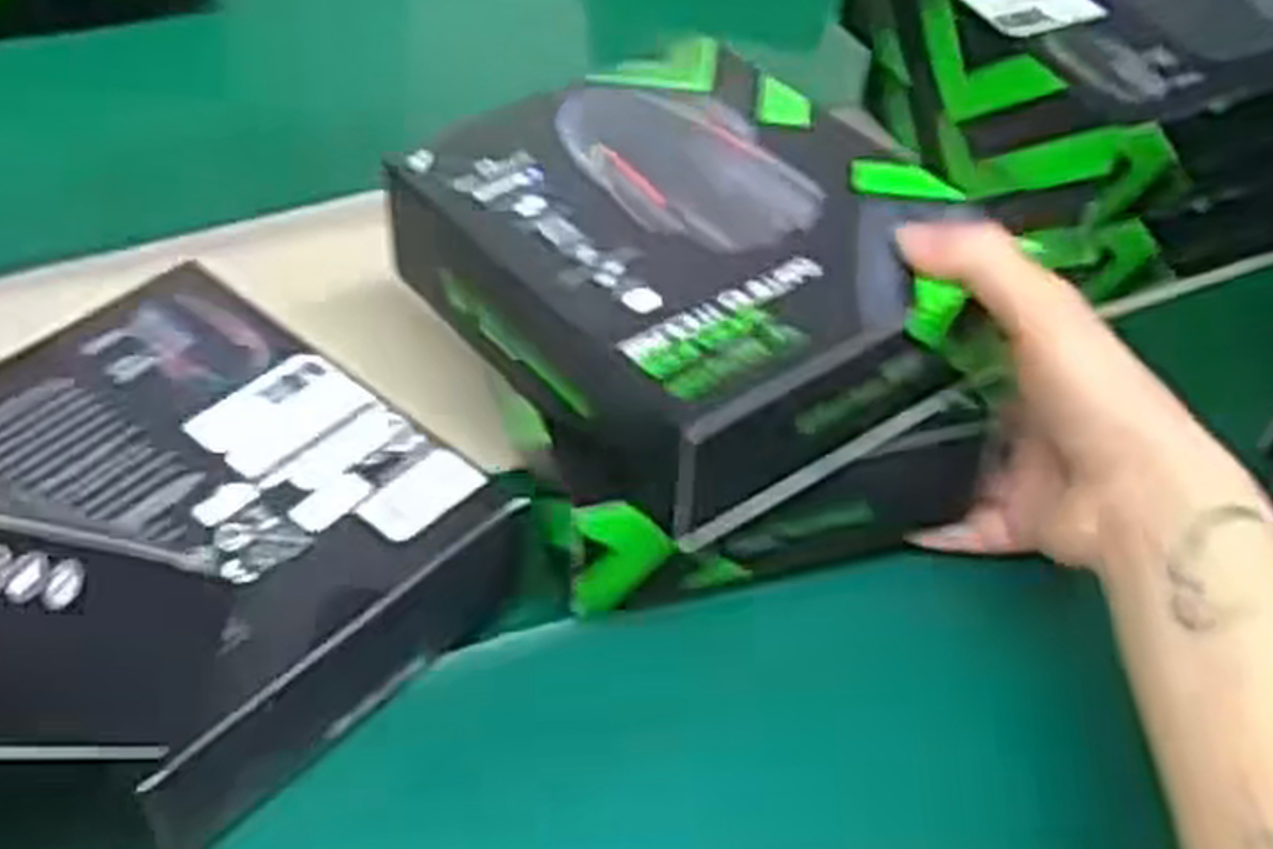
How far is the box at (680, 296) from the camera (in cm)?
50.8
